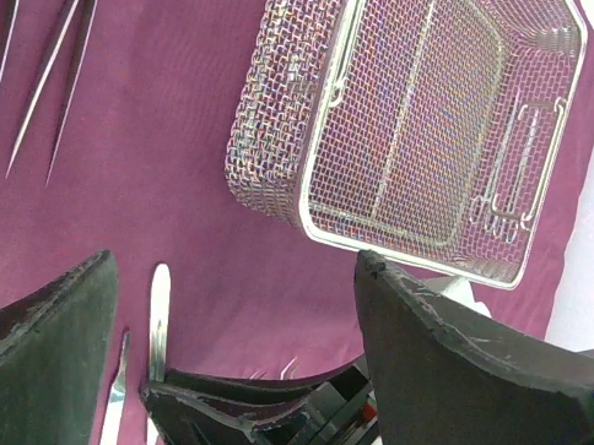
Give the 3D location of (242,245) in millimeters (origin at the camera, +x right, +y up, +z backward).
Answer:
(-34, -14, -322)

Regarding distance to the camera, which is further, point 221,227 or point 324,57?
point 221,227

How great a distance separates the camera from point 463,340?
0.087 meters

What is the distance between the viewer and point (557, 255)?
0.831 m

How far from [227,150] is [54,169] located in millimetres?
99

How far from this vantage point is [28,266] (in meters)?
0.222

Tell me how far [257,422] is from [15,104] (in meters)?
0.168

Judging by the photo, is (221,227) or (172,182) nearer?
(172,182)

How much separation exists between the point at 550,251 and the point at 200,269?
0.650 m

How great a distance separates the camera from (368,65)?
376 millimetres

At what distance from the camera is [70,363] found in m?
0.103

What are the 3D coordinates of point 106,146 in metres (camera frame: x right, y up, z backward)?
(-0.090, 0.036, -0.238)

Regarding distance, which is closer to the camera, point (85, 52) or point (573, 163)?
point (85, 52)

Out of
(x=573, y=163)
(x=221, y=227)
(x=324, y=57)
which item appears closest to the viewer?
(x=324, y=57)

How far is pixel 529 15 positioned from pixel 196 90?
0.362m

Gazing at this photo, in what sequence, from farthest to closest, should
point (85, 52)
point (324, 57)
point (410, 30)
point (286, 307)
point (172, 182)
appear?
point (410, 30) > point (286, 307) > point (172, 182) > point (324, 57) > point (85, 52)

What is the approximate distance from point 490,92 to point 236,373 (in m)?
0.372

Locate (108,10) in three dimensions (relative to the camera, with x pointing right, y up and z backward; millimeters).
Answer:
(-84, 95, -224)

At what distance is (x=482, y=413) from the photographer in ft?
0.243

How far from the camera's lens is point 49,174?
0.220m

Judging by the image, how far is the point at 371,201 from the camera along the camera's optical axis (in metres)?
0.417

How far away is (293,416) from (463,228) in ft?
1.260

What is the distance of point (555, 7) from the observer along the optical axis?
1.535ft
